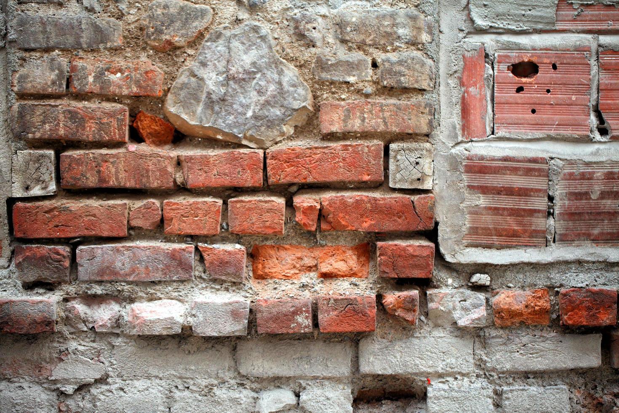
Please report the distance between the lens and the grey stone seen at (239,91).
Around 129.4 cm.
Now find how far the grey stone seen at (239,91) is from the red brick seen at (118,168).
Straight line: 29.4 cm.
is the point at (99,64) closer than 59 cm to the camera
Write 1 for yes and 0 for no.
0
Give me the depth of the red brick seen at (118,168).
I'd estimate 127.7 cm.
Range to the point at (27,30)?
That's 127.8 cm.
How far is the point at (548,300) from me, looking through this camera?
131.6 cm or so.
